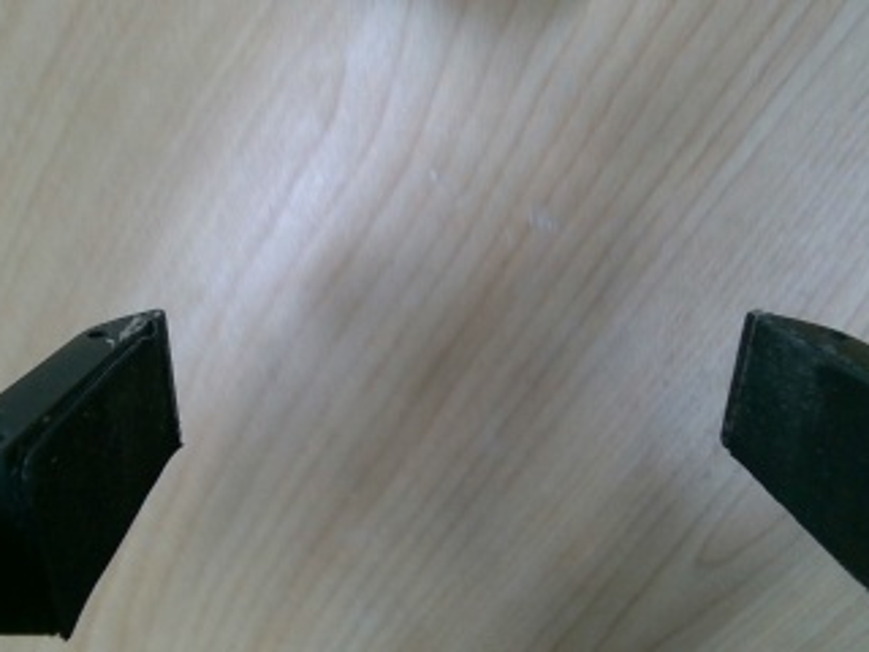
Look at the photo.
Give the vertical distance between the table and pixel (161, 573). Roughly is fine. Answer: Around 0cm.
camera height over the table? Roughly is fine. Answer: Around 13cm.
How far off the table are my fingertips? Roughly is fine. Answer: Around 2cm.
